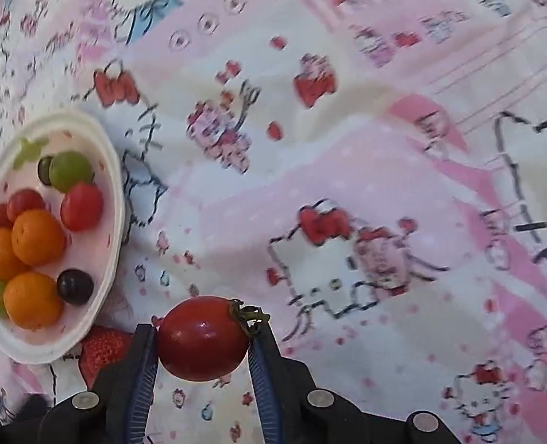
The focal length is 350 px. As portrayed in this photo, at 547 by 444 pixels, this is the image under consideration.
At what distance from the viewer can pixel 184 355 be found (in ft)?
0.355

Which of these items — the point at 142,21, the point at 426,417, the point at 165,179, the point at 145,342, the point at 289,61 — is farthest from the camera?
the point at 142,21

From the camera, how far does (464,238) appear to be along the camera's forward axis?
0.134m

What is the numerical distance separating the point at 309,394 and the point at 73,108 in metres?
0.254

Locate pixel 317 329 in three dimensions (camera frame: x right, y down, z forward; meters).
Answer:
(0.020, 0.046, 0.148)

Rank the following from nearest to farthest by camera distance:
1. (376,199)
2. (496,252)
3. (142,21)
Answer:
(496,252) → (376,199) → (142,21)

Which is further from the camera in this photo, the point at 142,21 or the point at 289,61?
the point at 142,21

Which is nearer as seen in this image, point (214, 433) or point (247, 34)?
point (214, 433)

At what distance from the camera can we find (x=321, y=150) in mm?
174

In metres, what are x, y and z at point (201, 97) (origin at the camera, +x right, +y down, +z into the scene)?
(-0.040, -0.075, 0.200)

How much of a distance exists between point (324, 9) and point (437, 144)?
9.6 cm

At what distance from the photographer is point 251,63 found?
0.189 m

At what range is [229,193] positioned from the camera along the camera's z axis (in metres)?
0.189

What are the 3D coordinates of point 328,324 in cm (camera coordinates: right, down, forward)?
(2.5, 4.3, 14.7)

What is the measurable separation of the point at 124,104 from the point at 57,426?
0.710 feet

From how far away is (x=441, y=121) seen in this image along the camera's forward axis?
0.490ft

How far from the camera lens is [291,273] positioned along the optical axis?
0.158 m

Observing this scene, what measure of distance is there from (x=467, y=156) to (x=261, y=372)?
0.128 m

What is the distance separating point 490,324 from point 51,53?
15.69 inches

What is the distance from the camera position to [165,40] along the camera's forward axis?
0.211 meters

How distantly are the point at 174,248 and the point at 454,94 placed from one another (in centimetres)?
16.5

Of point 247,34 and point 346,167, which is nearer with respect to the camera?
point 346,167

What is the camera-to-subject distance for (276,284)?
15.9cm
